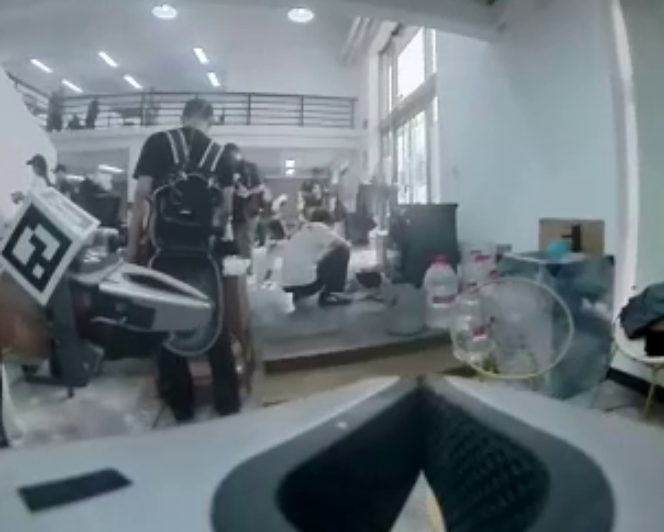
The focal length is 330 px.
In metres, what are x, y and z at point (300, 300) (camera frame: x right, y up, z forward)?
(-0.297, -0.317, 3.163)

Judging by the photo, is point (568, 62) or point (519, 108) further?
point (519, 108)

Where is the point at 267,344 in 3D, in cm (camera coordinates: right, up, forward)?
(-45.7, -54.3, 237.8)

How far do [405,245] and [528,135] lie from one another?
141.2cm

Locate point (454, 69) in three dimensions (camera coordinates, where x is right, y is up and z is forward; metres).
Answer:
(1.299, 2.225, 3.122)

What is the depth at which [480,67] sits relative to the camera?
2.617 meters

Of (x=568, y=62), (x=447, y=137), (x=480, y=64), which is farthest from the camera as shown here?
(x=447, y=137)

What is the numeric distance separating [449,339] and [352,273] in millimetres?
1418

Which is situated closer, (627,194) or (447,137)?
(627,194)

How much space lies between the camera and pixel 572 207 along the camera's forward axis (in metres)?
1.777

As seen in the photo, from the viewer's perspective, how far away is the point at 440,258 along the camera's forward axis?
7.989 ft

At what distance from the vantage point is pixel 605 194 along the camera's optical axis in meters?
1.490

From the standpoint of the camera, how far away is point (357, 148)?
6549 millimetres

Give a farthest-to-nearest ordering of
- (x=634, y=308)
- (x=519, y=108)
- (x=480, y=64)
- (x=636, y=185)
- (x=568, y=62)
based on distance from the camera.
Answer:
(x=480, y=64), (x=519, y=108), (x=568, y=62), (x=636, y=185), (x=634, y=308)

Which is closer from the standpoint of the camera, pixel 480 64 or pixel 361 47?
pixel 480 64

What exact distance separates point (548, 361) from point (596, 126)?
1.464m

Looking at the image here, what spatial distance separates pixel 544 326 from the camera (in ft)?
4.917

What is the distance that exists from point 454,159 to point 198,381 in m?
3.159

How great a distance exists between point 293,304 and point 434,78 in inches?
140.71

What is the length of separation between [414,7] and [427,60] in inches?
98.86

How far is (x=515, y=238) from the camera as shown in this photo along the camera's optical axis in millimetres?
2422

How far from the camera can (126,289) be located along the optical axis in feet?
0.917

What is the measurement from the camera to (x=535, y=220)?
7.081 feet
